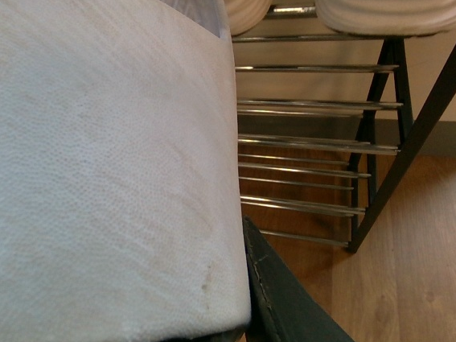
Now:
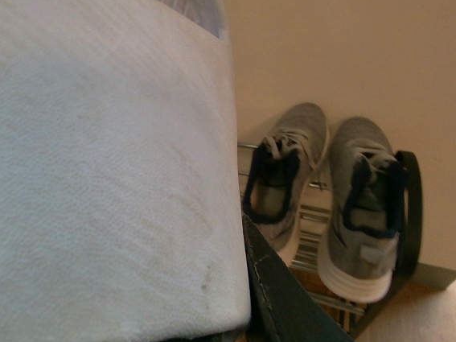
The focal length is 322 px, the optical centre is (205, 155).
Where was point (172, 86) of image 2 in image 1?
moved
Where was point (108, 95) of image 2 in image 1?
moved
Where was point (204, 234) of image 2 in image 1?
moved
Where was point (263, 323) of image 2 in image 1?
on the gripper
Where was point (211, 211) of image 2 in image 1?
moved
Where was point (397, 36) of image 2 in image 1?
out of view
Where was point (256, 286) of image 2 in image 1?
on the gripper
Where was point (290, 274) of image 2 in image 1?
on the gripper
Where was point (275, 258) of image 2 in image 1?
on the gripper
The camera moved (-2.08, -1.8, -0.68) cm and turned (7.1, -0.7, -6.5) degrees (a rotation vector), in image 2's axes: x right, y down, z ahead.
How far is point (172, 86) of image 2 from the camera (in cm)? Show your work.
In image 1: it moved, so can't triangulate
Depth by eye ≈ 6.8 cm
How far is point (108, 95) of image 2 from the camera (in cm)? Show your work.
In image 1: it moved, so can't triangulate
Depth by eye ≈ 6.1 cm
